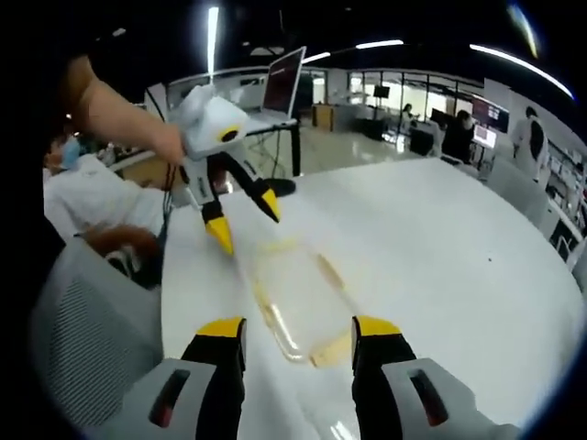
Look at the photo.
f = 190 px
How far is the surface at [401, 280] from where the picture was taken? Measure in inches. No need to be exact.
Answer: Close to 10 in.
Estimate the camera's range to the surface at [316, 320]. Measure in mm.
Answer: 220 mm, roughly.
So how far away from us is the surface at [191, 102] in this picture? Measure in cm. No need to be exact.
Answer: The surface at [191, 102] sits about 15 cm away.
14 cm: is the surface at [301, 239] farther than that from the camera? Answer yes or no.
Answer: Yes.
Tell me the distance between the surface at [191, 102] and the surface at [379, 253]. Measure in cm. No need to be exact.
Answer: About 34 cm apart.
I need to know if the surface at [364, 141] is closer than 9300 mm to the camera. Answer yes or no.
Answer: Yes.
